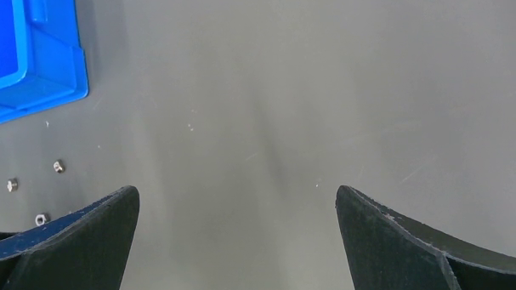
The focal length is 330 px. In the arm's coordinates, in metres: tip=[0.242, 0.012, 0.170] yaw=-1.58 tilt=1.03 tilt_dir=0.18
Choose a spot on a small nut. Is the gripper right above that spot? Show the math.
Small nut: pixel (39, 217)
Spot straight below the gripper: (289, 192)
Offset right in the image: about -0.281 m
Offset up in the image: about -0.031 m
Image right, in the arm's axes = (cos(yaw), sin(yaw)) = (cos(-1.58), sin(-1.58)) = (-0.009, -1.000)
Image up, in the arm's axes = (-sin(yaw), cos(yaw)) = (1.000, -0.009)
Move = offset right * image right + offset up * image up = -0.281 * (-0.009, -1.000) + (-0.031) * (1.000, -0.009) = (-0.028, 0.281) m
Goal = tip + move = (0.242, 0.012) + (-0.028, 0.281) = (0.214, 0.293) m
Distance to move = sqrt((-0.028)^2 + 0.281^2) = 0.282 m
Lined up (within 0.02 m)? 0.282 >= 0.02, so no
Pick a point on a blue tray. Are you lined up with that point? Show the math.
Blue tray: pixel (28, 55)
Spot straight below the gripper: (289, 192)
Offset right in the image: about -0.217 m
Offset up in the image: about 0.117 m
Image right, in the arm's axes = (cos(yaw), sin(yaw)) = (cos(-1.58), sin(-1.58)) = (-0.009, -1.000)
Image up, in the arm's axes = (-sin(yaw), cos(yaw)) = (1.000, -0.009)
Move = offset right * image right + offset up * image up = -0.217 * (-0.009, -1.000) + 0.117 * (1.000, -0.009) = (0.119, 0.216) m
Goal = tip + move = (0.242, 0.012) + (0.119, 0.216) = (0.361, 0.228) m
Distance to move = sqrt(0.119^2 + 0.216^2) = 0.247 m
Lined up (within 0.02 m)? 0.247 >= 0.02, so no
